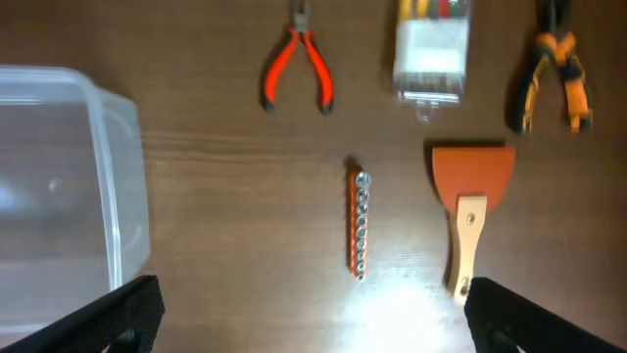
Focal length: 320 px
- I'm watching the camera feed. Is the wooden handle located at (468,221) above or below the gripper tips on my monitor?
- above
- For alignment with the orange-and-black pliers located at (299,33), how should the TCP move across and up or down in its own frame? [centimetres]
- 1.3 centimetres left, then 6.8 centimetres up
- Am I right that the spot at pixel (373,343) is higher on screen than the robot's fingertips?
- no
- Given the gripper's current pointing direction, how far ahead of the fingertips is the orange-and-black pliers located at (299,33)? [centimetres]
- 26.9 centimetres
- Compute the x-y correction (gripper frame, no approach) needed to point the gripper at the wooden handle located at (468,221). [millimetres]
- 176 millimetres right, then 123 millimetres down
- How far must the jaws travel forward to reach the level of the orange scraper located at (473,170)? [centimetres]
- 24.8 centimetres
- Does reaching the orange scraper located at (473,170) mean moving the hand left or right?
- right
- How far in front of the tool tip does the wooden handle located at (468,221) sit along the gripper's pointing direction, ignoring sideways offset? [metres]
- 0.231 metres
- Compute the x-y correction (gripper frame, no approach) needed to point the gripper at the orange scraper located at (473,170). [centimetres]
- 17.7 centimetres right, then 6.8 centimetres down
